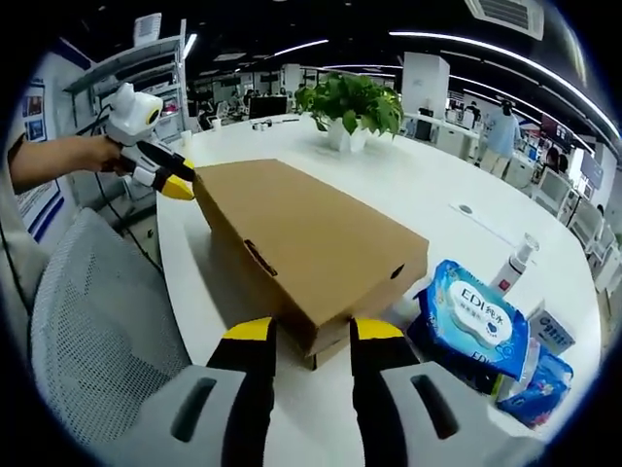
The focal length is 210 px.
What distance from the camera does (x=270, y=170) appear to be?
0.256 metres

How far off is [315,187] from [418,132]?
181.24 inches

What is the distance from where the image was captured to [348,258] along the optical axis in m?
0.133

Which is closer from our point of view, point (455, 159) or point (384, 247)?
point (384, 247)

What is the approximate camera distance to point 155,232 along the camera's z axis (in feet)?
5.102

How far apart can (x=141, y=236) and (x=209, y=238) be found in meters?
1.898

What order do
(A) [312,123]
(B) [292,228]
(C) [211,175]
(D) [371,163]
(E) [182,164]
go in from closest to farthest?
(B) [292,228] < (C) [211,175] < (E) [182,164] < (D) [371,163] < (A) [312,123]

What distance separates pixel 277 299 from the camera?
0.115m

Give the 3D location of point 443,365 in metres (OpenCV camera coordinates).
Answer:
(0.145, 0.149, 0.153)

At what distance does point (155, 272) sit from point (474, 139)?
3.470 metres

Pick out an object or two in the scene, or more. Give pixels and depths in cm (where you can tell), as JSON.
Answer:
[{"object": "shoe box", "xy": [301, 243], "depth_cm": 14.4}, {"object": "small pump bottle", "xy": [513, 263]}, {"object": "grey mesh chair", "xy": [97, 321]}, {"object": "plant", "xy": [353, 102], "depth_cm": 53.6}]

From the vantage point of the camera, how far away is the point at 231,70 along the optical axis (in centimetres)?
465.4

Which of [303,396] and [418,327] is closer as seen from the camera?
[303,396]

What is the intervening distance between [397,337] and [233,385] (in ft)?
0.239

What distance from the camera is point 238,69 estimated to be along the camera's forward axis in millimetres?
4723

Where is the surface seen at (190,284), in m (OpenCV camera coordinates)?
(-0.172, 0.078, 0.247)

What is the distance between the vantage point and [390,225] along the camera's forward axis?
16.6 centimetres

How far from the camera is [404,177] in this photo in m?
0.527
